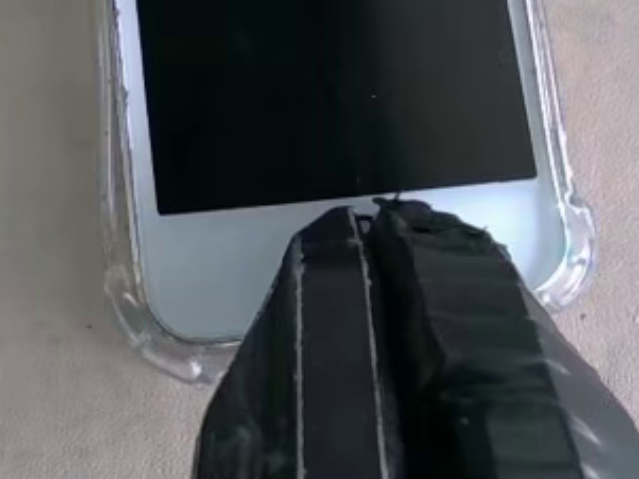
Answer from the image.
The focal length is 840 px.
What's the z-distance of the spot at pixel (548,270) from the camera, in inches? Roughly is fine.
4 in

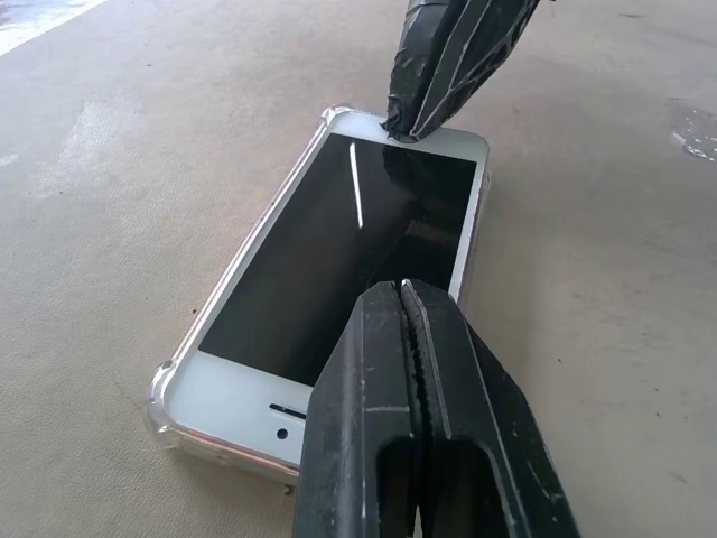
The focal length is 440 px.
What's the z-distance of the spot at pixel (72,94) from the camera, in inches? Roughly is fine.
6 in

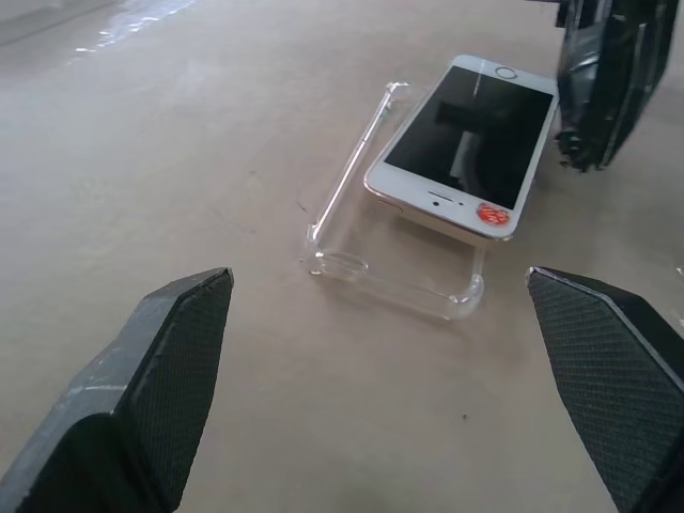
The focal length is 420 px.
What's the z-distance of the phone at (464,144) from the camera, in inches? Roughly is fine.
7 in

